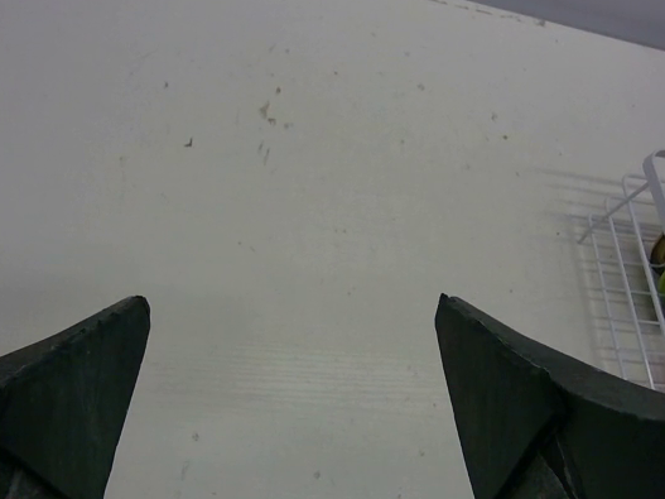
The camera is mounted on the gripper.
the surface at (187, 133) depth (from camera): 44 centimeters
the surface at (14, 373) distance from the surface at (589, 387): 10 centimeters
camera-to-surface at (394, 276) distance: 44 centimeters
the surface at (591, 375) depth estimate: 9 centimeters
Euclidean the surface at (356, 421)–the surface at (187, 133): 29 centimeters
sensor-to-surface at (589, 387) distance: 8 centimeters
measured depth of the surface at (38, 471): 9 centimeters
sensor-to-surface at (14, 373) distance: 9 centimeters
